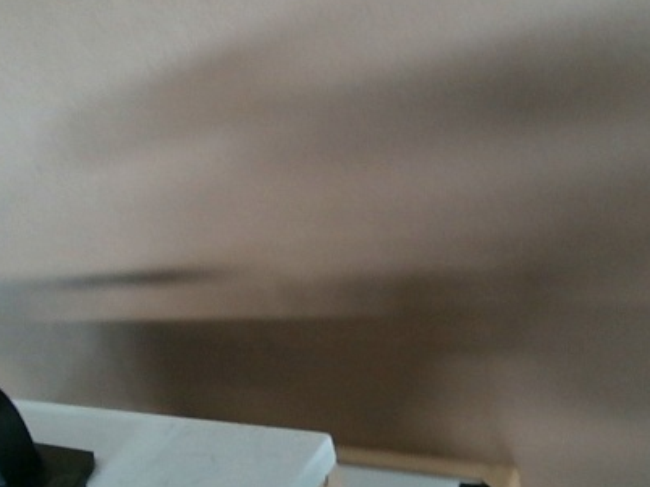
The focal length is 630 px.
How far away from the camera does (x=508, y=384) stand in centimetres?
26.6

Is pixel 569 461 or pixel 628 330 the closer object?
pixel 628 330

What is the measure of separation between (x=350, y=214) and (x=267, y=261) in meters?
0.05

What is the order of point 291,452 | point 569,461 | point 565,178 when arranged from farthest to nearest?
point 569,461 → point 565,178 → point 291,452

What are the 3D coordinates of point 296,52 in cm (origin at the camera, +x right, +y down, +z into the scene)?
(-1.2, -7.7, 25.7)

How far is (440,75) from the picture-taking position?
0.23m

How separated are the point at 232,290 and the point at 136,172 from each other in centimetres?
7.8

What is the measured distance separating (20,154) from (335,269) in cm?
20.4

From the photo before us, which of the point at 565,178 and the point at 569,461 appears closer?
the point at 565,178

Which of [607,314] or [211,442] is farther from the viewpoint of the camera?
[607,314]

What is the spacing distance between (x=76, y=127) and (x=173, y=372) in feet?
0.49

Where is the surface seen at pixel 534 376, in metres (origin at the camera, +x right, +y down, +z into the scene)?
(0.087, 0.055, 0.259)

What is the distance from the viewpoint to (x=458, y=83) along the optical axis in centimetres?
23.1

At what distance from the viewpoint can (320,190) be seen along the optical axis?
275 millimetres

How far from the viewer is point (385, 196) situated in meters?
0.26

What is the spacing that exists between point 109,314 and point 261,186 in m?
0.15

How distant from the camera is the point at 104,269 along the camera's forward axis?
0.36 m

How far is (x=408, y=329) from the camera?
0.917ft

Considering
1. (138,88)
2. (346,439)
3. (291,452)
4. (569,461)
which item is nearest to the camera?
(291,452)

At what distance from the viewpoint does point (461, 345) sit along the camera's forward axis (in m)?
0.27

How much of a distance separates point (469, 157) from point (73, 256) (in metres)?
0.25

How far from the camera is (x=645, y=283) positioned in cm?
22.6

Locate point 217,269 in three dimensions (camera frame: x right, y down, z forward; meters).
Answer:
(-0.055, 0.013, 0.320)
